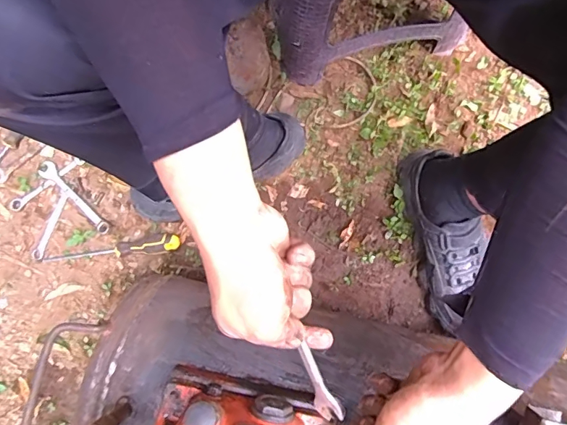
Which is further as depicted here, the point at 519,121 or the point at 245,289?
the point at 519,121

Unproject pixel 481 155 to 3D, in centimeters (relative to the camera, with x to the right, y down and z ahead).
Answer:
(25.0, -7.2, 53.9)

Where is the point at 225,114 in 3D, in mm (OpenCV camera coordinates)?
(-36, -62, 271)

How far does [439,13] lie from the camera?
75.7cm

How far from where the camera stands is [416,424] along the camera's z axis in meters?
0.302

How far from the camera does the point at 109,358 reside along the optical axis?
17.58 inches

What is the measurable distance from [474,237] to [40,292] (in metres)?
0.698

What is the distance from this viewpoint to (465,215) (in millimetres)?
599

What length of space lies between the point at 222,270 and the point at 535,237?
0.201m

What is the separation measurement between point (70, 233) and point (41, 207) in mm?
71

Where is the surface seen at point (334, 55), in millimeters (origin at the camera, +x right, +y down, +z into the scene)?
(83, -256, 695)

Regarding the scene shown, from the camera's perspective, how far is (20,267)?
73.9 centimetres

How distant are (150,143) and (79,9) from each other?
8.2 cm

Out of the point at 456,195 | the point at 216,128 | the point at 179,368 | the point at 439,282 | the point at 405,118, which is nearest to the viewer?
the point at 216,128

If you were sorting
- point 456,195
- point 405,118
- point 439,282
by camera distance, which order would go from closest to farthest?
point 456,195 < point 439,282 < point 405,118

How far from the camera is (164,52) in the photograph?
241 mm

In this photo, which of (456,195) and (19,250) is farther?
(19,250)

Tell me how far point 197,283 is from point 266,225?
0.269 metres

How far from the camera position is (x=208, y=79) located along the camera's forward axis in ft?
0.856

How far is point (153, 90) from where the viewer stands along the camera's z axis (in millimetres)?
247

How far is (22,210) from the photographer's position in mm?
751

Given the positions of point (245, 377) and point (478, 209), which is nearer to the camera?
point (245, 377)
